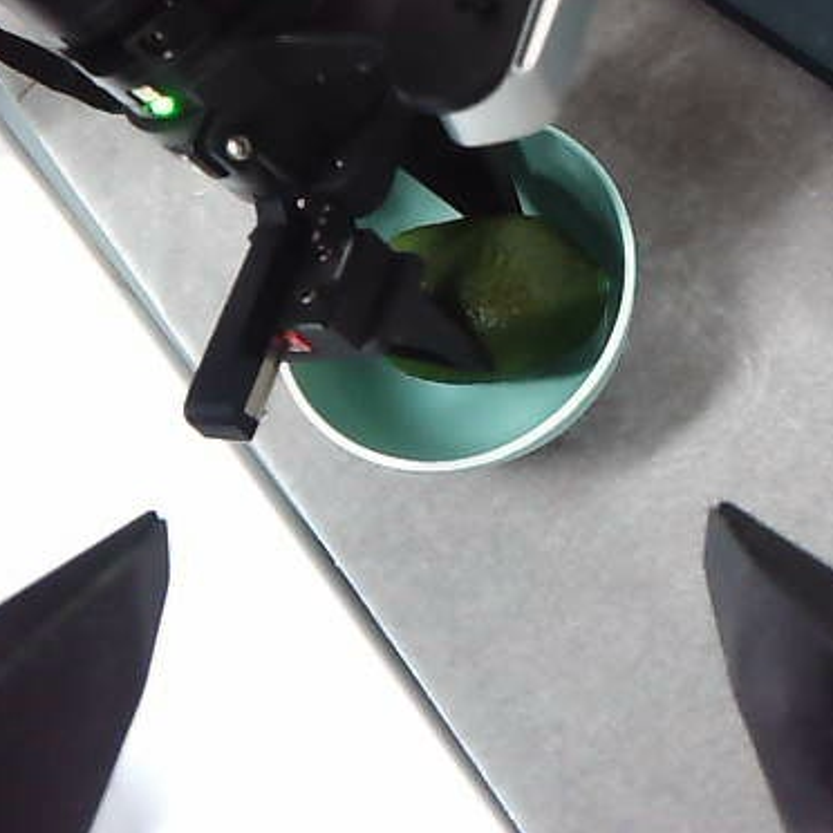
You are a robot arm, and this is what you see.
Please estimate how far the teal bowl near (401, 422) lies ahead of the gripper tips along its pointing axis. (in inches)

around 7.7 inches

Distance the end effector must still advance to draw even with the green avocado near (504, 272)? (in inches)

around 7.1 inches

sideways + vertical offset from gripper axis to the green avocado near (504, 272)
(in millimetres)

right 20 millimetres; down 31 millimetres

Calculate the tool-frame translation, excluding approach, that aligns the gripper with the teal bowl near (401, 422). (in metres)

left 0.012 metres; down 0.089 metres

